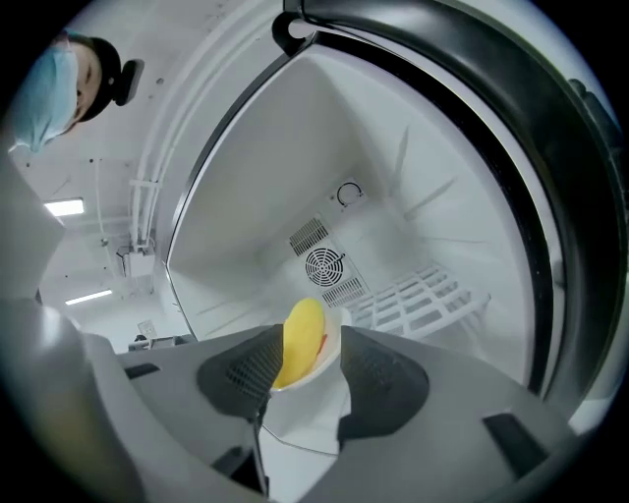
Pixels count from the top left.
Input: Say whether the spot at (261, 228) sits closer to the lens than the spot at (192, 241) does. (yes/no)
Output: no
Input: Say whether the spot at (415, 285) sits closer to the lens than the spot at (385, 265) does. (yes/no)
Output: yes
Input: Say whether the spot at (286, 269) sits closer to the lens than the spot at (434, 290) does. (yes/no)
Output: no
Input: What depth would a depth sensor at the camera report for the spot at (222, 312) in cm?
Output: 25.6 cm
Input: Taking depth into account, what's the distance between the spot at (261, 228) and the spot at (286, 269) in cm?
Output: 11.3 cm
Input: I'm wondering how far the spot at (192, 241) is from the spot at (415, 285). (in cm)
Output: 33.9 cm
